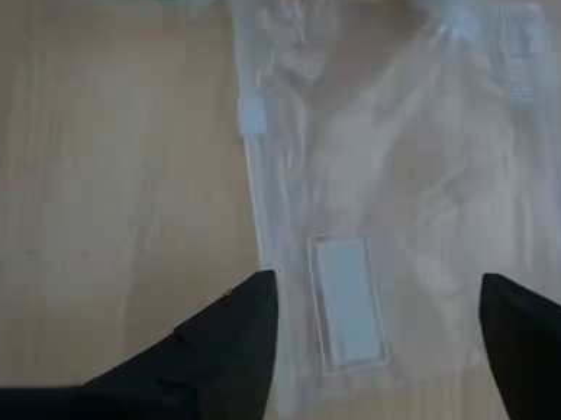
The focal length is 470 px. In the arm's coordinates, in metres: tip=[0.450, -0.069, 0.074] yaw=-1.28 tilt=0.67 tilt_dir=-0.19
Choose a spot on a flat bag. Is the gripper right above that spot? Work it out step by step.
Flat bag: at (412, 209)
Where the gripper would land: (291, 300)
Offset right in the image ≈ 0.050 m
Offset up in the image ≈ 0.038 m
Image right, in the arm's axes = (cos(yaw), sin(yaw)) = (cos(-1.28), sin(-1.28)) = (0.287, -0.958)
Image up, in the arm's axes = (-sin(yaw), cos(yaw)) = (0.958, 0.287)
Move = offset right × image right + offset up × image up = 0.050 × (0.287, -0.958) + 0.038 × (0.958, 0.287) = (0.051, -0.037) m
Target = tip + move = (0.450, -0.069) + (0.051, -0.037) = (0.501, -0.106) m
Length of the move = √(0.051² + (-0.037)²) = 0.063 m
Lined up (within 0.02 m)? 0.063 ≥ 0.02, so no
